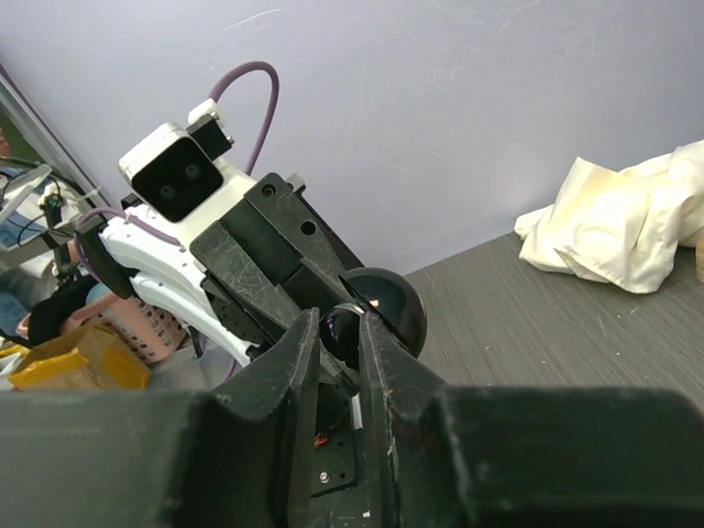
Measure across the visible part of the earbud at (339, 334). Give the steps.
Actual size ≈ 2.1 cm
Endpoints: (337, 359), (343, 303)
Apparent size = √((343 - 337)² + (359 - 303)²) = 56 px
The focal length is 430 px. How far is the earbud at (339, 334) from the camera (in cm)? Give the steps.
Depth = focal length × actual size / apparent size = 430 × 2.1 / 56 = 16.1 cm
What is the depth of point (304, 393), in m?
0.086
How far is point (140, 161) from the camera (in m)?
0.223
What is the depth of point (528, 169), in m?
0.711
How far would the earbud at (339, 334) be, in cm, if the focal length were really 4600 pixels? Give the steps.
Depth = focal length × actual size / apparent size = 4600 × 2.1 / 56 = 172.5 cm
